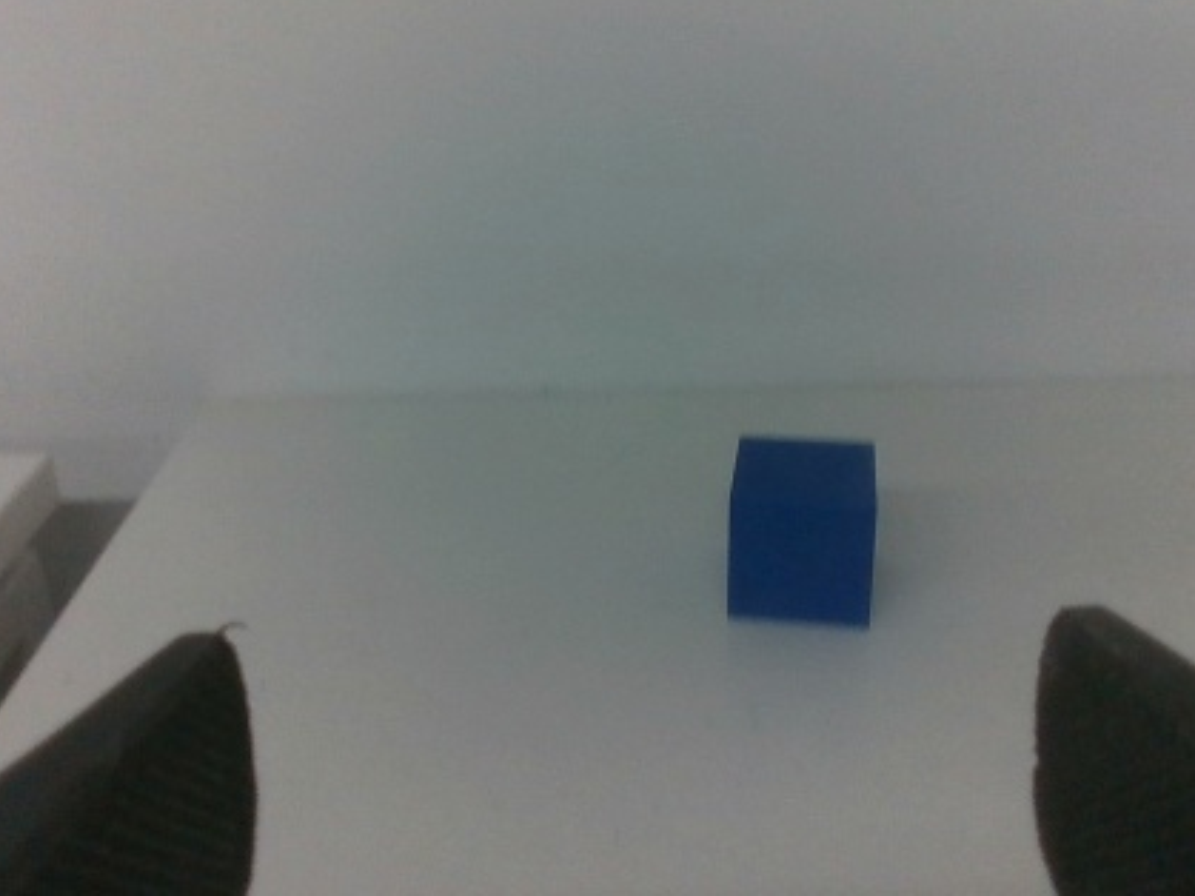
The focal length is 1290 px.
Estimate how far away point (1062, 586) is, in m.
0.478
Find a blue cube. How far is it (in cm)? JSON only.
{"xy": [802, 526], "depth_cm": 44.8}
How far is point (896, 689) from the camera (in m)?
0.429
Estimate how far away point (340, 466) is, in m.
0.587
